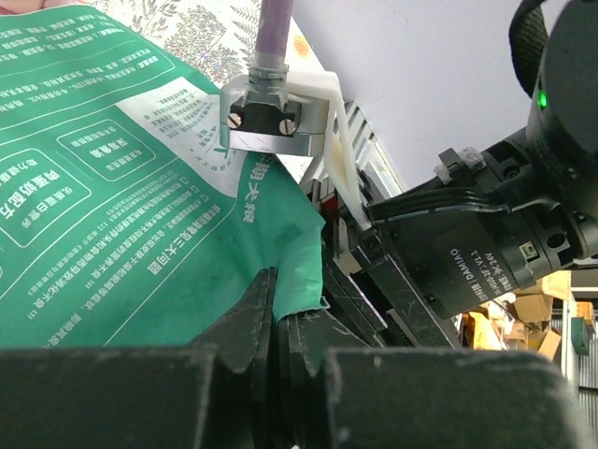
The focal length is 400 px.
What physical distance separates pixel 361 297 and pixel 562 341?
4.43 m

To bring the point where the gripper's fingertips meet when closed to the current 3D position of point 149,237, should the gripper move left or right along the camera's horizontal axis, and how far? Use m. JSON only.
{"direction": "left", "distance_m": 0.049}

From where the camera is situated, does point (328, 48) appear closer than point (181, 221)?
No

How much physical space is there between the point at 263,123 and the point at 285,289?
62 mm

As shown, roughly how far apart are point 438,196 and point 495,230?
0.02 m

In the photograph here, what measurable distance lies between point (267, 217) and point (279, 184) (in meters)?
0.01

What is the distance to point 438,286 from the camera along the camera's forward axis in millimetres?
159

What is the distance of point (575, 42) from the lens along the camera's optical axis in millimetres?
87

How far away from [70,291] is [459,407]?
0.447 feet

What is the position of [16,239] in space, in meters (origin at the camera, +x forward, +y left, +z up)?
(0.135, 0.098, -0.005)

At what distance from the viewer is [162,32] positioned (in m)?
0.45

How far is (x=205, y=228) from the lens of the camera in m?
0.16

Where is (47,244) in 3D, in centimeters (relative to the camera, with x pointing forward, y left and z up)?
(13.6, 8.7, -0.7)

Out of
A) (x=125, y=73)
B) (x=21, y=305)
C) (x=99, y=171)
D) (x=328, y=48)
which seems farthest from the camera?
(x=328, y=48)

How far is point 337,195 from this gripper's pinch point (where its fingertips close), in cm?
4.3

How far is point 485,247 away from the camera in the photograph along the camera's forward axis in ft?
0.49

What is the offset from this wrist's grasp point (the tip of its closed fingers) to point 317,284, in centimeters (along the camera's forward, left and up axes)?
(-3.3, -1.1, 0.3)

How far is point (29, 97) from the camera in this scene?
0.547 feet

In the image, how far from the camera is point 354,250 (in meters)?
0.14

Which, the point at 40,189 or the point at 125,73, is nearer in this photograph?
the point at 40,189

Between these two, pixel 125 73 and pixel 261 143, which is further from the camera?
pixel 125 73

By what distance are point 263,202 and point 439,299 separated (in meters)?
0.08

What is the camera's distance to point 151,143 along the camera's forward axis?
174 millimetres

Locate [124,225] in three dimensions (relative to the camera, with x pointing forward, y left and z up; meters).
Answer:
(0.146, 0.064, 0.000)

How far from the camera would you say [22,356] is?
1.28 inches

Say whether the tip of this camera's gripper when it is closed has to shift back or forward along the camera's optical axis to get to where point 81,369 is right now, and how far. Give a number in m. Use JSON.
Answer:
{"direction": "back", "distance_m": 0.117}

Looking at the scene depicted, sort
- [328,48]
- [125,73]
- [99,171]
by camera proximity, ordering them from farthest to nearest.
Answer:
1. [328,48]
2. [125,73]
3. [99,171]
